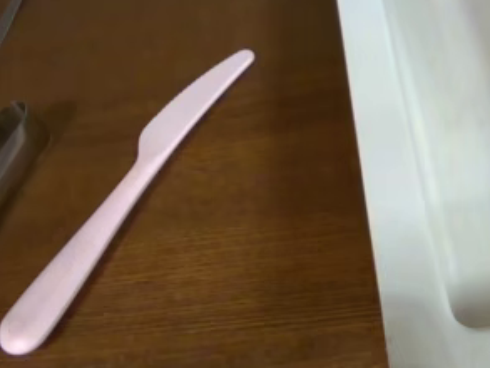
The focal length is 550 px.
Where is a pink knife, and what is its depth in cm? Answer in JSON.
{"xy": [25, 327], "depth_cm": 21.5}
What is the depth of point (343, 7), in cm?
21.0
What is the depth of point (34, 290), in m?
0.22
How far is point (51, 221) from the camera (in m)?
0.24
